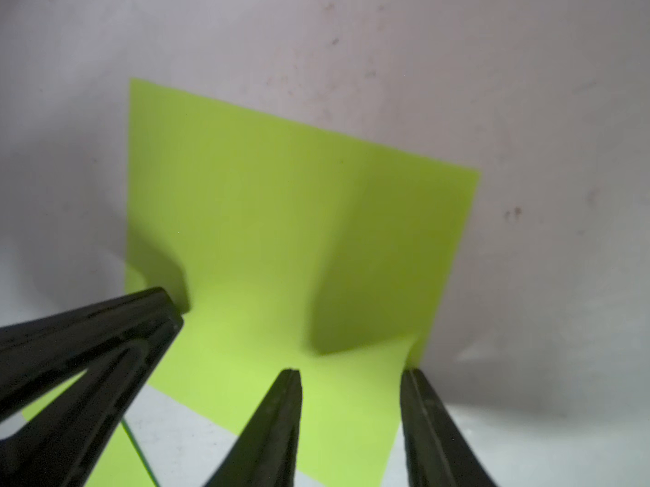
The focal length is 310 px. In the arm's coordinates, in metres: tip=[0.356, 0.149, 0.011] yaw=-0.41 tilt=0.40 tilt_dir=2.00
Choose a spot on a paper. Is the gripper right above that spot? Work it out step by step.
Paper: at (302, 224)
Spot straight below the gripper: (354, 374)
Error right in the picture ≈ -0.016 m
Error up in the picture ≈ 0.045 m
Picture right, in the arm's axes = (cos(yaw), sin(yaw)) = (cos(-0.41), sin(-0.41)) = (0.917, -0.399)
Picture up, in the arm's axes = (-sin(yaw), cos(yaw)) = (0.399, 0.917)
Move = error right × picture right + error up × picture up = -0.016 × (0.917, -0.399) + 0.045 × (0.399, 0.917) = (0.003, 0.048) m
Target = tip + move = (0.356, 0.149) + (0.003, 0.048) = (0.359, 0.197) m
Length of the move = √(0.003² + 0.048²) = 0.048 m
Lined up (within 0.02 m)? 0.048 ≥ 0.02, so no
